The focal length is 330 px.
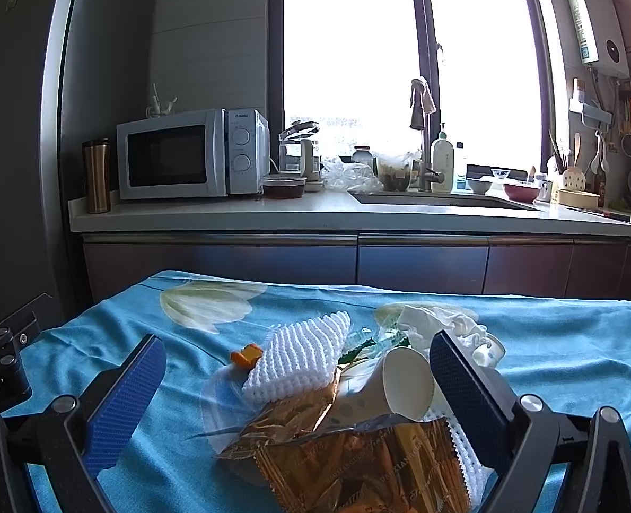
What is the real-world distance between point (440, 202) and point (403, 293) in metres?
0.78

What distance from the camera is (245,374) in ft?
0.99

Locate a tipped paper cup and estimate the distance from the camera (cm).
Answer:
[405,386], 19.4 cm

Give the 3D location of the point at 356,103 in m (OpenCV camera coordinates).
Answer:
(0.182, -0.649, 1.272)

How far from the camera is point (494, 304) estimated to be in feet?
1.33

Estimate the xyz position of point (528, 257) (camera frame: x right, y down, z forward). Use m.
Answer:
(0.577, 0.007, 0.744)

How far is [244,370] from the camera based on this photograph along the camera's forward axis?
12.14 inches

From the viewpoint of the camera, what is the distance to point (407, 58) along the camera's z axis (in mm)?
1213

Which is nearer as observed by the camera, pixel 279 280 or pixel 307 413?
pixel 307 413

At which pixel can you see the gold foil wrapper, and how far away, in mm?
(363,479), 137 mm

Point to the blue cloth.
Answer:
[586, 357]

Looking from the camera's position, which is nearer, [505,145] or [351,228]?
[351,228]

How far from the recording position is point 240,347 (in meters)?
0.34

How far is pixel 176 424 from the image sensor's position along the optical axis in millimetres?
226

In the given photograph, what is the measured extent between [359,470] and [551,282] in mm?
913

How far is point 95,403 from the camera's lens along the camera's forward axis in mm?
65

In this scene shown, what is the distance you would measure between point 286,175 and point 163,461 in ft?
3.38

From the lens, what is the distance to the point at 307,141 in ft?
3.45

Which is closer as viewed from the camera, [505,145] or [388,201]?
[388,201]

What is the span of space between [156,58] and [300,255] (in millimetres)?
1088
